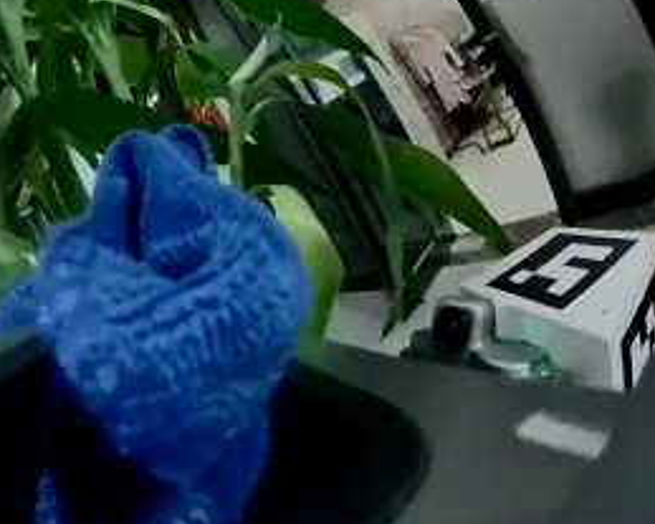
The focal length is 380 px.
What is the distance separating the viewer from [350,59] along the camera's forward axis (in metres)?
2.49

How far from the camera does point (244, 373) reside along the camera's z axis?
83mm

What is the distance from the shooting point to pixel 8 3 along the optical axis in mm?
137

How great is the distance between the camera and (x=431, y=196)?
220 millimetres

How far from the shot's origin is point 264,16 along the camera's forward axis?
27.1 cm

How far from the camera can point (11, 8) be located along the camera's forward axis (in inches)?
5.52
